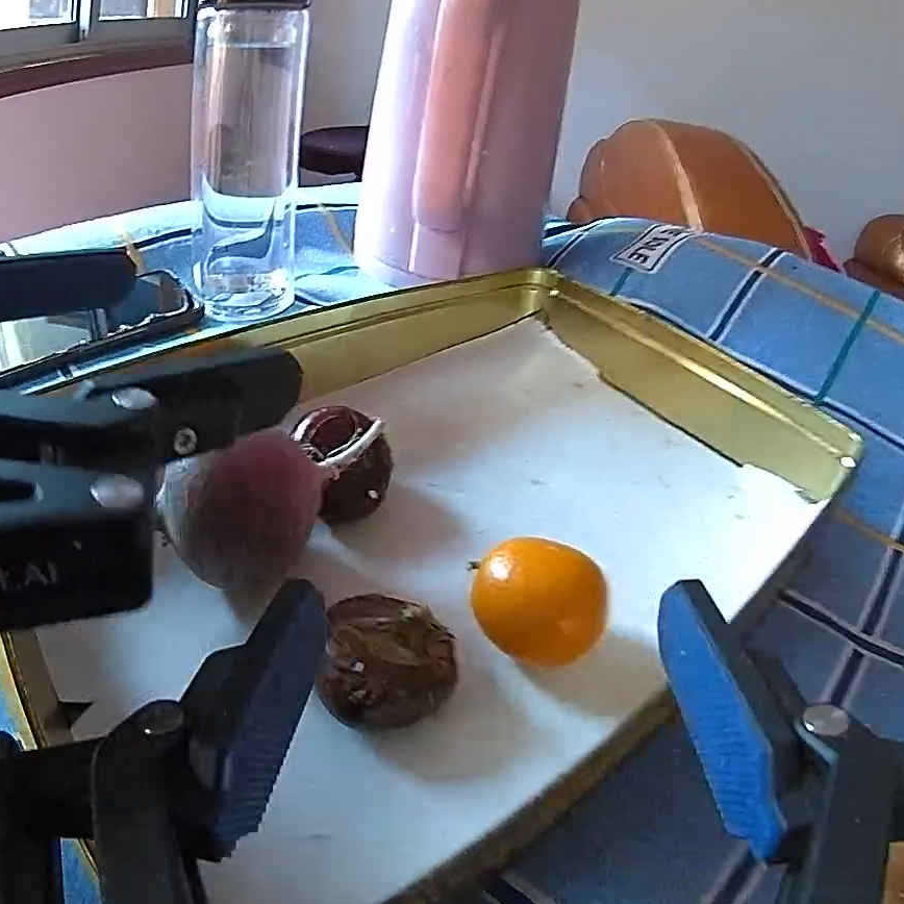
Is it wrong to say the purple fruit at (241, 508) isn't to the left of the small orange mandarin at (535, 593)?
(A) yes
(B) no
(A) yes
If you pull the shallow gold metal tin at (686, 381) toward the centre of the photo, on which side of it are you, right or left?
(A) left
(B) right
(A) left
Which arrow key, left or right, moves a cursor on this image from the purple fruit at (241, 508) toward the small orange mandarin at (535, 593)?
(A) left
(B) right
(B) right
